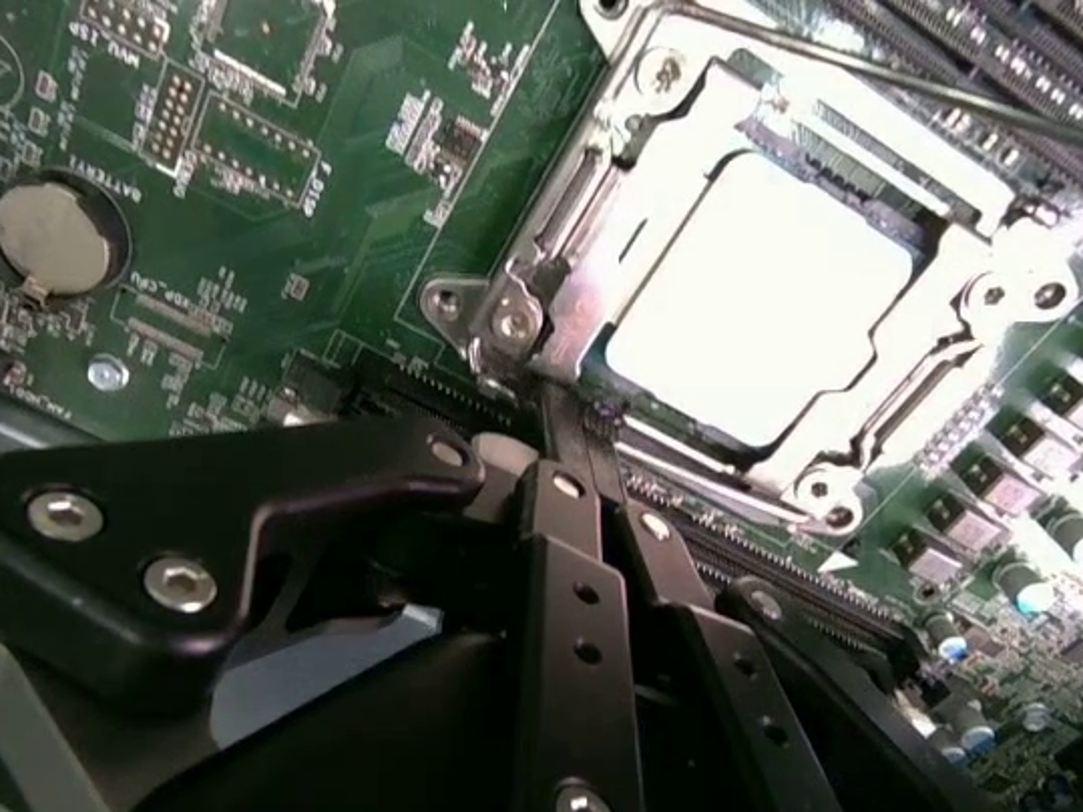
Which direction, left or right as seen in the image, should the coin battery at 59,234 be nudged to get it closer to the pale silvery cpu? -> right
Packing a shelf left to right in the order shown in the photo, does the coin battery at 59,234 go in before or after the pale silvery cpu? -> before
Should a rope on the motherboard at 266,304 be pulled leftwards to centre it in the frame? -> no
